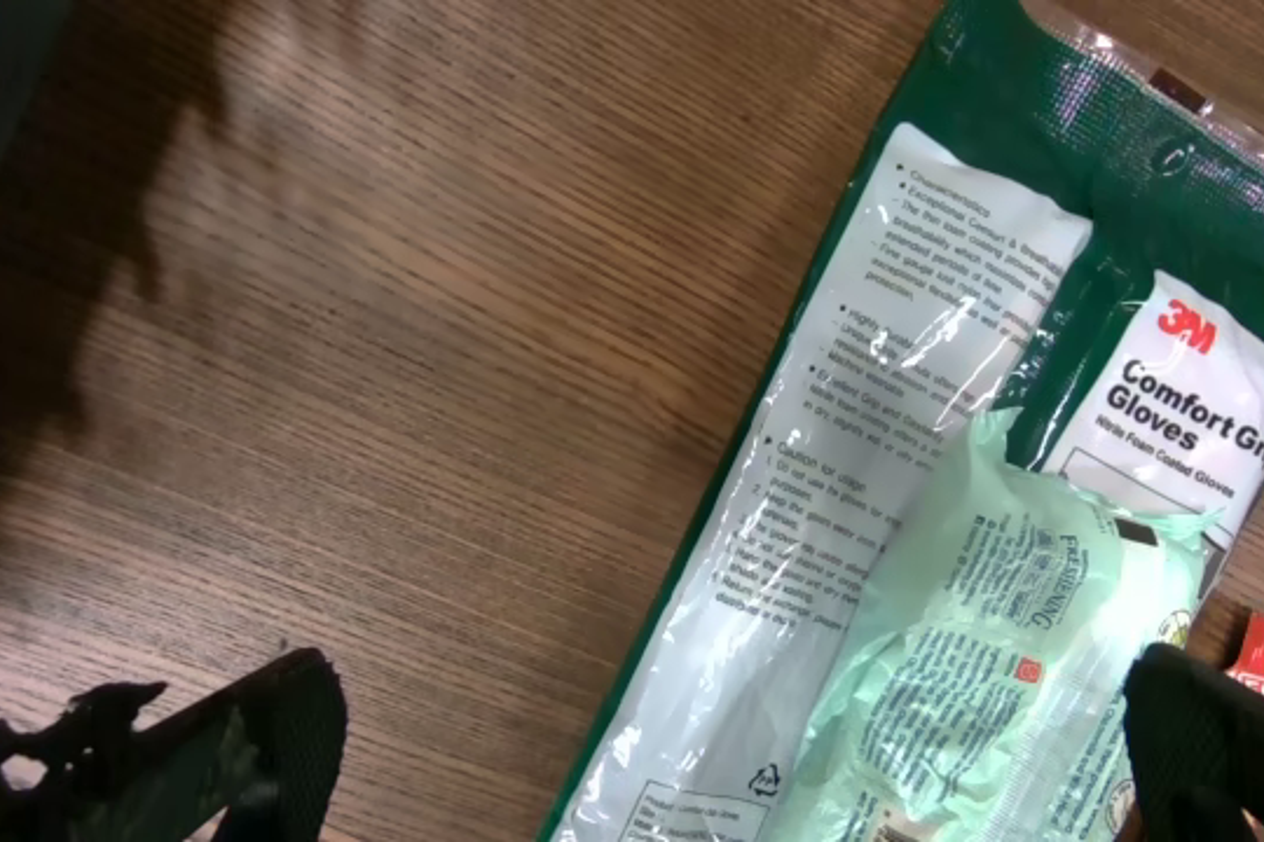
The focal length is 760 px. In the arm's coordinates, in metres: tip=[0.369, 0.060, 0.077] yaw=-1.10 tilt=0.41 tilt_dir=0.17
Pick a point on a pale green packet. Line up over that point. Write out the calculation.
Pale green packet: at (1026, 585)
Spot straight below the gripper: (690, 539)
Gap right in the picture ~ 0.064 m
Gap up in the picture ~ -0.002 m
Picture right, in the arm's axes = (cos(yaw), sin(yaw)) = (cos(-1.10), sin(-1.10)) = (0.454, -0.891)
Picture up, in the arm's axes = (-sin(yaw), cos(yaw)) = (0.891, 0.454)
Move = gap right * picture right + gap up * picture up = 0.064 * (0.454, -0.891) + (-0.002) * (0.891, 0.454) = (0.027, -0.058) m
New position = tip + move = (0.369, 0.060) + (0.027, -0.058) = (0.396, 0.002) m
Distance to move = sqrt(0.027**2 + (-0.058)**2) = 0.064 m
Lined up before the move (within 0.02 m)? 0.064 >= 0.02, so no
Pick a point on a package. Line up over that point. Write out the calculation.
Package: at (1031, 139)
Spot straight below the gripper: (690, 539)
Gap right in the picture ~ 0.080 m
Gap up in the picture ~ 0.096 m
Picture right, in the arm's axes = (cos(yaw), sin(yaw)) = (cos(-1.10), sin(-1.10)) = (0.454, -0.891)
Picture up, in the arm's axes = (-sin(yaw), cos(yaw)) = (0.891, 0.454)
Move = gap right * picture right + gap up * picture up = 0.080 * (0.454, -0.891) + 0.096 * (0.891, 0.454) = (0.122, -0.028) m
New position = tip + move = (0.369, 0.060) + (0.122, -0.028) = (0.491, 0.032) m
Distance to move = sqrt(0.122**2 + (-0.028)**2) = 0.125 m
Lined up before the move (within 0.02 m)? 0.125 >= 0.02, so no
